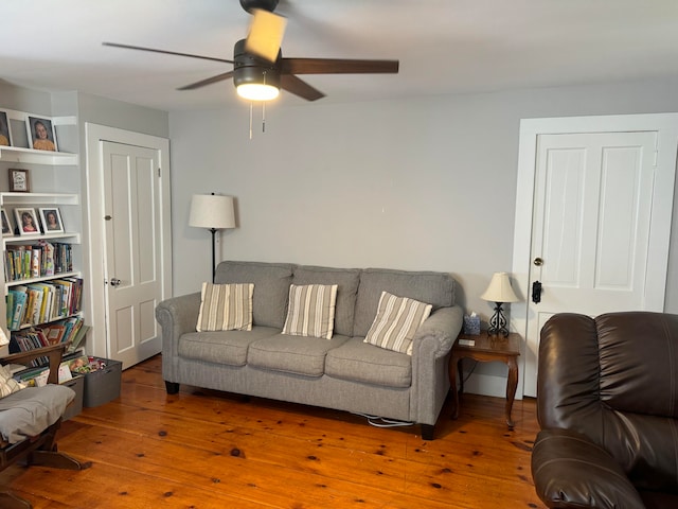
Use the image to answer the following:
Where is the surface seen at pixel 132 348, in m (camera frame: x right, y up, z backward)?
(-1.81, -0.82, -4.31)

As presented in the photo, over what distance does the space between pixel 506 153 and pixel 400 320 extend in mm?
1461

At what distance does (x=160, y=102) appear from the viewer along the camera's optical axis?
4098 millimetres

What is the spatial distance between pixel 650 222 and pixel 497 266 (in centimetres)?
104

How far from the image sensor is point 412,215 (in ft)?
12.7

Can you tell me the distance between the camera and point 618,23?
222 centimetres

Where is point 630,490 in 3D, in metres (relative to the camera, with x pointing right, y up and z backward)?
(0.89, -0.72, -1.51)

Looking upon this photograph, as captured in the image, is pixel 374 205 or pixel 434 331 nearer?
pixel 434 331

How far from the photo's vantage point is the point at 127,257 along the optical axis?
4195 mm

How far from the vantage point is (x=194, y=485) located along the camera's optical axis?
257 cm

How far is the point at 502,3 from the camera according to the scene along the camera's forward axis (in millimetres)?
1986

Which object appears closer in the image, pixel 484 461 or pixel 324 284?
pixel 484 461

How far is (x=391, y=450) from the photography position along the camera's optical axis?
2959mm

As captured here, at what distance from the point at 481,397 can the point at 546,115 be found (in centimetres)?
213

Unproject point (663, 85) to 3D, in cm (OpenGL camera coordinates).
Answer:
(213, 111, -322)

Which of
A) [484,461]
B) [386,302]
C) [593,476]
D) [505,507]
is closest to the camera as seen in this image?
[593,476]

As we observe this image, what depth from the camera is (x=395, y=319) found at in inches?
134

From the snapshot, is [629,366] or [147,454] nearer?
[629,366]

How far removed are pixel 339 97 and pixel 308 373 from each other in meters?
2.07

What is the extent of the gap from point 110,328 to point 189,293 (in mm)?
847

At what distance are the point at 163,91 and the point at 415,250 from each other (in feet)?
7.44

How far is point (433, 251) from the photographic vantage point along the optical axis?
384 cm

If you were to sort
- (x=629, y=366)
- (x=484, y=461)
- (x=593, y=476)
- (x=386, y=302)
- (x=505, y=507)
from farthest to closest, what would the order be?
(x=386, y=302)
(x=484, y=461)
(x=505, y=507)
(x=629, y=366)
(x=593, y=476)
